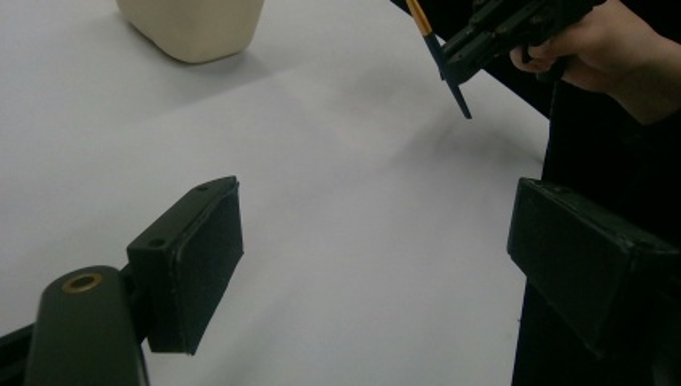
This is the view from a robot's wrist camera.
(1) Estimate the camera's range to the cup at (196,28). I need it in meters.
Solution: 0.236 meters
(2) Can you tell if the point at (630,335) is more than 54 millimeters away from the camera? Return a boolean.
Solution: true
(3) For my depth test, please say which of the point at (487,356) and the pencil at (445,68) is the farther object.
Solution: the pencil at (445,68)
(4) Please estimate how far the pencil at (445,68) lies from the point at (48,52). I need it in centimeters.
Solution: 26.3 centimeters
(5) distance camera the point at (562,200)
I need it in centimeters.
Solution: 8.4 centimeters
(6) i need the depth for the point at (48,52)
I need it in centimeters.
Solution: 21.4 centimeters
